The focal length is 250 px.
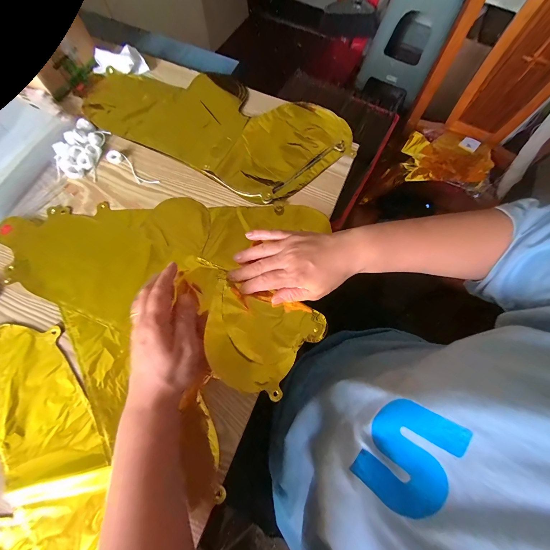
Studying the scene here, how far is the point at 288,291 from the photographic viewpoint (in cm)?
30.8

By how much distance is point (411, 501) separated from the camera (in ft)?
0.54

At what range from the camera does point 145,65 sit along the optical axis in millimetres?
449

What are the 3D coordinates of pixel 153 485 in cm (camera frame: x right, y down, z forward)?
(-10.6, 18.3, 21.8)

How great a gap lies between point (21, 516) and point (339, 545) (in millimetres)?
319

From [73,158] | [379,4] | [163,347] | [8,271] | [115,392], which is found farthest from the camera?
[379,4]

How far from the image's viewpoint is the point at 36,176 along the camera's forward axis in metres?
0.39

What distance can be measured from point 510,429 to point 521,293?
15.6 cm

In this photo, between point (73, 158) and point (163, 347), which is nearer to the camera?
point (163, 347)

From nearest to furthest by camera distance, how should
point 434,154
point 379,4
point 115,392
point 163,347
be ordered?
point 163,347 → point 115,392 → point 434,154 → point 379,4

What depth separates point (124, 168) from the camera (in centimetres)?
39.0

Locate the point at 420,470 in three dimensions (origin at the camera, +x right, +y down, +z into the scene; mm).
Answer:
(102, 137, 175)

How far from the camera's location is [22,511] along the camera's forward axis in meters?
0.26

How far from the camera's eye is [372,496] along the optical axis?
0.582ft

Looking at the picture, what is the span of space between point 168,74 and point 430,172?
671mm

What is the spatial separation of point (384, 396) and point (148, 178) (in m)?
0.42

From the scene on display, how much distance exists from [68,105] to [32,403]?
0.46 m

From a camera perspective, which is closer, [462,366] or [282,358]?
[462,366]

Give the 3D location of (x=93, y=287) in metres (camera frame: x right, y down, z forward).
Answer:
(-0.237, 0.016, 0.327)

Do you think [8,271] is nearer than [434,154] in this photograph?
Yes

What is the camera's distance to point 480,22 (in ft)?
3.72

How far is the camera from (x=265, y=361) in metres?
0.29

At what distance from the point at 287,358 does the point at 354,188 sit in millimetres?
656
